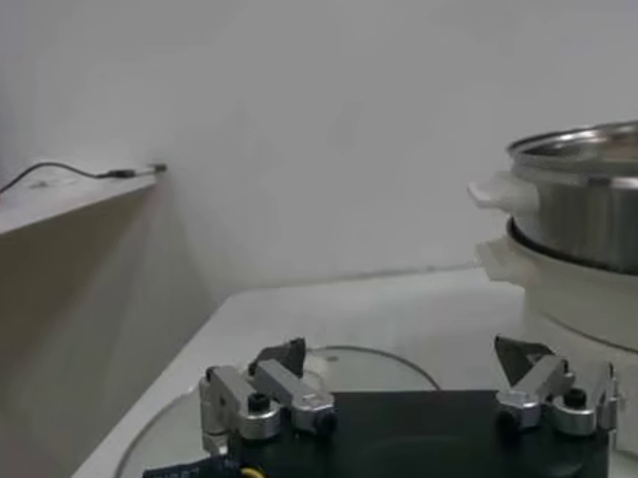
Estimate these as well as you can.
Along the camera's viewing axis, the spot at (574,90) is 65.1cm out.
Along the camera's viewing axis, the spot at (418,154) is 71.4cm out.
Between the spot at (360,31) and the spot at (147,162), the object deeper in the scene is the spot at (147,162).
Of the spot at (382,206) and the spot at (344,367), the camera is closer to the spot at (344,367).
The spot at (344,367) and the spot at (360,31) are 46.9cm apart.
